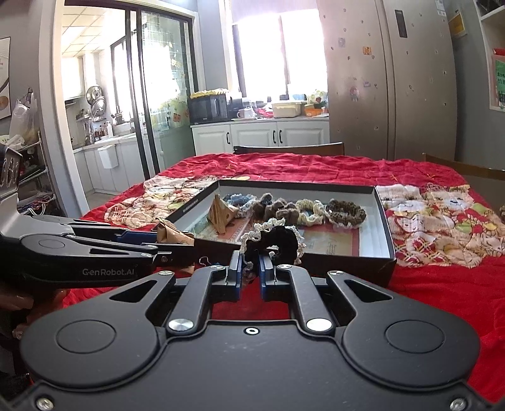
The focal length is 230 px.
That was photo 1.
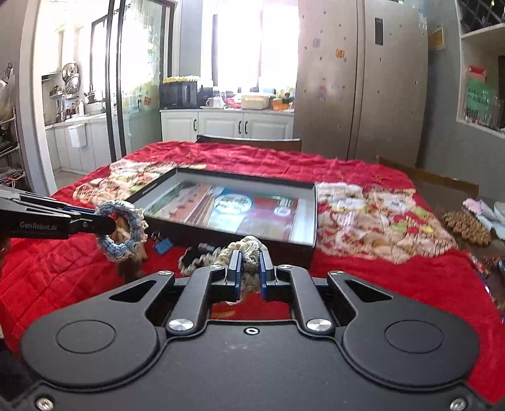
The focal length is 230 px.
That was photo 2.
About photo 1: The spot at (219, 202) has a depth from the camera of 36.3 centimetres.
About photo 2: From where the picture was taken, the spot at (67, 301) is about 20.7 centimetres away.
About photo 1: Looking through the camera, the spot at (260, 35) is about 204.9 centimetres away.
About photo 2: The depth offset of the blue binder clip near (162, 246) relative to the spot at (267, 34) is -164.5 centimetres.
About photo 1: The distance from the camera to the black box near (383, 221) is 29.9 centimetres.
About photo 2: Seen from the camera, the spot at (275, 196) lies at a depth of 47.4 centimetres.
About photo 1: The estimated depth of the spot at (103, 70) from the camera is 301.9 centimetres.
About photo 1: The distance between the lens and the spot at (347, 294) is 6.8 centimetres.
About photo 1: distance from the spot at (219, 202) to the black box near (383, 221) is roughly 24.8 centimetres
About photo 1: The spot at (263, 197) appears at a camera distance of 39.4 centimetres.
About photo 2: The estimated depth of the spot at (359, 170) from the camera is 65.9 centimetres.
